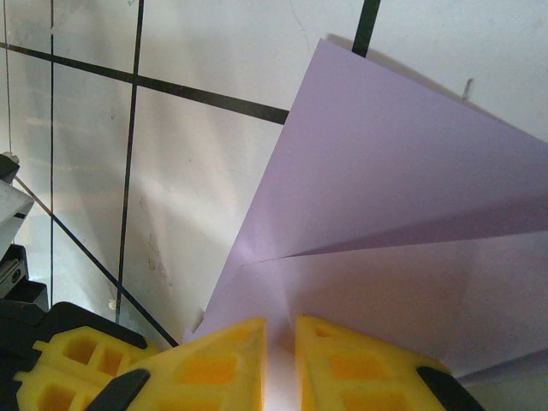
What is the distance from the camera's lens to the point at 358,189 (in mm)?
80

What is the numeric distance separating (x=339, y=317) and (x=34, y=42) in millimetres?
251

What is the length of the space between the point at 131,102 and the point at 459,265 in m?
0.136

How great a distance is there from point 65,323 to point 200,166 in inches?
3.16

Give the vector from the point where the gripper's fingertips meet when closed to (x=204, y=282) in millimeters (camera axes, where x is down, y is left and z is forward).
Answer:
(-8, 27, 30)

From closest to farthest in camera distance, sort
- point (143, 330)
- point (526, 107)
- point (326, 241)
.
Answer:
point (526, 107) → point (326, 241) → point (143, 330)

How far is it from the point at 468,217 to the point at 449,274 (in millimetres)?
12

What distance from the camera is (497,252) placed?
6.3 centimetres

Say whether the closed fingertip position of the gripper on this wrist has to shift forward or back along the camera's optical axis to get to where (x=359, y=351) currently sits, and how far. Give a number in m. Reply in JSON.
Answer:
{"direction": "back", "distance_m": 0.023}

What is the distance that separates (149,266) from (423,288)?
11.6cm

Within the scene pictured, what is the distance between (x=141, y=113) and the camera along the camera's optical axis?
13.9 cm

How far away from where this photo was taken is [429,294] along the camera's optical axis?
71mm

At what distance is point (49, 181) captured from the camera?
22.5 centimetres

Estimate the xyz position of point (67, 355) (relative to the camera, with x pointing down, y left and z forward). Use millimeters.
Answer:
(53, 75, 121)

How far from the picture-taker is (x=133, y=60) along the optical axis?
0.139 metres

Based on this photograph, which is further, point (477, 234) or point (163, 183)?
point (163, 183)

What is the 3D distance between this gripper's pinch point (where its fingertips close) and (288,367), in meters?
0.015

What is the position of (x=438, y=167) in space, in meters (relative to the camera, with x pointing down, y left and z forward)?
(-0.008, -0.033, 0.068)

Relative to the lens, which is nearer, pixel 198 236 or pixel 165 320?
pixel 198 236

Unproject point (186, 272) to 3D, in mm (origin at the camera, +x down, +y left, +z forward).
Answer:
(24, 34, 130)

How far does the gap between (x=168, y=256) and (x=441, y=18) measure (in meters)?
0.118

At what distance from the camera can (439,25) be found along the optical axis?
65 mm

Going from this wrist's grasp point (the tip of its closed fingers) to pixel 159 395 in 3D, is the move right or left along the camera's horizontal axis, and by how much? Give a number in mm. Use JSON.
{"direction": "left", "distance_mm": 22}

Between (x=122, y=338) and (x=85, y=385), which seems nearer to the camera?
(x=85, y=385)

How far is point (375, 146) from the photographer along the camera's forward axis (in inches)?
2.98

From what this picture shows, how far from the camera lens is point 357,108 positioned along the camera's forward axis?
0.255ft

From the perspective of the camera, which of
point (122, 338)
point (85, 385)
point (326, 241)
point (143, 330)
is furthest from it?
point (143, 330)
